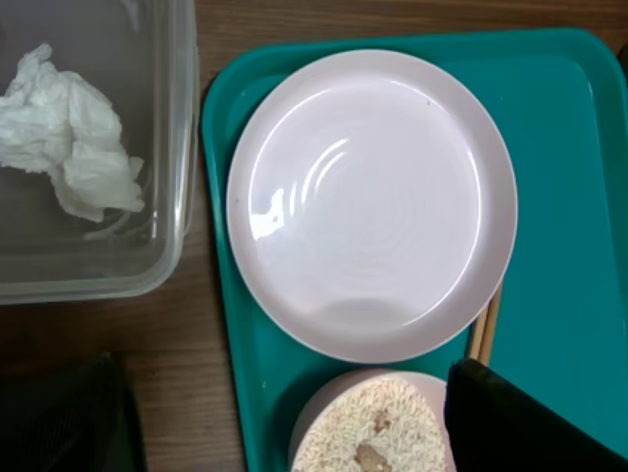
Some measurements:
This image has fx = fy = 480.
Along the gripper's pointing direction, how far is the fingertip plane from the white tissue located at <45, 129>? I need it in cm. Return JSON. Answer: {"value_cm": 14.8}
how much sideways and how much vertical for the gripper to target the white tissue located at <45, 129>
I need it in cm. Return JSON. Positive means right and up. Answer: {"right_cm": -11.3, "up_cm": 0.5}
Quick check: fingertips to the teal tray located at <577, 348>, along the approach axis, how far? I need it in cm. Return JSON. Answer: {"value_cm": 19.2}
hmm, the white plate located at <374, 190>... left of my hand or right? Return JSON. Answer: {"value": "right"}
If the end effector travels 10 cm straight along where it's pointed, does it stop short of the white plate located at <374, 190>? Return JSON. Answer: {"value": true}
In which direction and by how much should the end effector translate sideways to align with the teal tray located at <577, 348>? I need it in cm. Return JSON. Positive means right. Answer: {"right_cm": 21.0}
